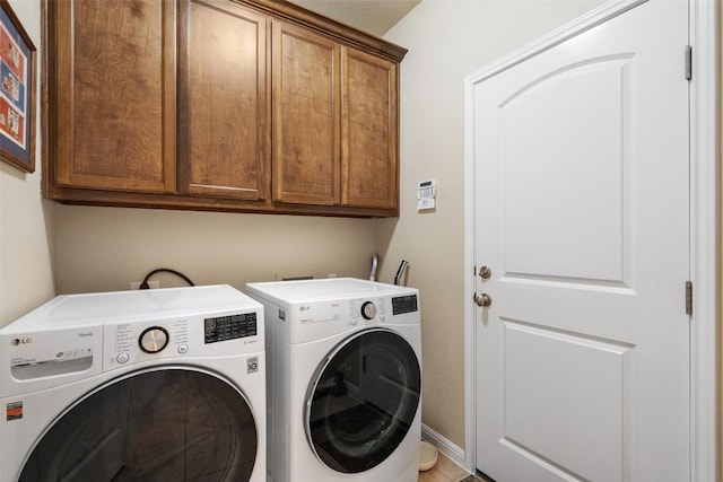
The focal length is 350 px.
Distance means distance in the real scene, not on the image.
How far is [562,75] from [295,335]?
4.83 ft

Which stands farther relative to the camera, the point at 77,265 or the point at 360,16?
the point at 360,16

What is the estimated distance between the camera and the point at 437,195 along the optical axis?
6.40 feet

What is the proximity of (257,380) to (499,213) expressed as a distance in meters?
1.26

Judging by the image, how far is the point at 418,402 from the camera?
1.60m

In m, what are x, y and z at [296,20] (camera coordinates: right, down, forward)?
(-0.34, -1.16, 1.82)

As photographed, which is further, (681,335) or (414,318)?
(414,318)

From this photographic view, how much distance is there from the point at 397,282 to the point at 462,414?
792 millimetres

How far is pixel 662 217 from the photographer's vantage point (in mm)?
1128

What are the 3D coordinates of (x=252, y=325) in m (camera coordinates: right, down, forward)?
(-0.37, 0.29, 1.19)

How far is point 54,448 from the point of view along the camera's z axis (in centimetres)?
90

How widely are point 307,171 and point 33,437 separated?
143 cm

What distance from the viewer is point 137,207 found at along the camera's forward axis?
1.69m

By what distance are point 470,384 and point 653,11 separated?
5.45 ft

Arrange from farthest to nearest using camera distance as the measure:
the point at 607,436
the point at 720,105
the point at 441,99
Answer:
the point at 441,99, the point at 607,436, the point at 720,105

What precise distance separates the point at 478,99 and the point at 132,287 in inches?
76.5

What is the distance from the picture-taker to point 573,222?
136cm

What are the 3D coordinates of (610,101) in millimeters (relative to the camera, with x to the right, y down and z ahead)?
(900, -506, 1247)

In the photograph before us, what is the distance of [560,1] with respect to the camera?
139cm

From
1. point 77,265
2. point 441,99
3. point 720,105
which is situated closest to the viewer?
point 720,105

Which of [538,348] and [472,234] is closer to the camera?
[538,348]

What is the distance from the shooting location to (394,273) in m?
2.30

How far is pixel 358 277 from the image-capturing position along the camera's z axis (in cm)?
246
